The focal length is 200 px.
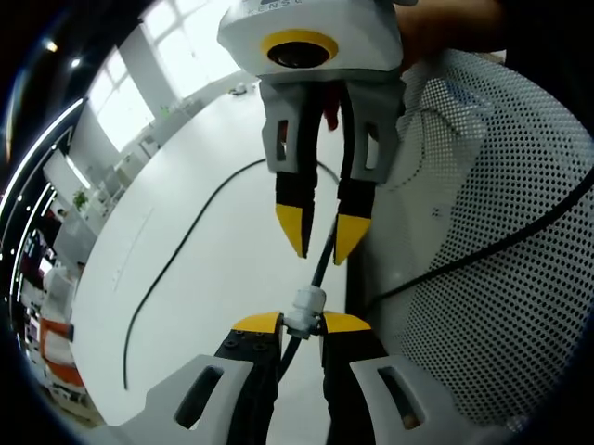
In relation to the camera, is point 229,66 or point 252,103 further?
point 229,66

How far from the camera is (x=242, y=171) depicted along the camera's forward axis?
16.81 inches

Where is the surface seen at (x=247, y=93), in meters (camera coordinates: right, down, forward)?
(-0.360, -0.892, 1.089)

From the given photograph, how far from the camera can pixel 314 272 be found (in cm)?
23.7

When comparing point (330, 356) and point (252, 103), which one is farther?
point (252, 103)

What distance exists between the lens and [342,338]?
76 mm

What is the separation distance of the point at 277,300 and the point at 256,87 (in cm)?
144.6

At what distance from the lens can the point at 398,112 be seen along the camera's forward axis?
82 millimetres

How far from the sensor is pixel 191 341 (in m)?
0.215

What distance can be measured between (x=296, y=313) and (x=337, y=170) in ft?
0.944

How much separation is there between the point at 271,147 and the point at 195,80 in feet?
8.679

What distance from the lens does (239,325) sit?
86 millimetres

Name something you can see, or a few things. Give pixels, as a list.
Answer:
- white plastic cable gland (304, 306)

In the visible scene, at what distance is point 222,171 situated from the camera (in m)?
0.456

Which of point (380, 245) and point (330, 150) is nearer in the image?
point (380, 245)

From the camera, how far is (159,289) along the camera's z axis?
288 millimetres

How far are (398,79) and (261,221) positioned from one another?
0.907 ft

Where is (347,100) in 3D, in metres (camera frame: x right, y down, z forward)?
(0.027, -0.071, 0.095)
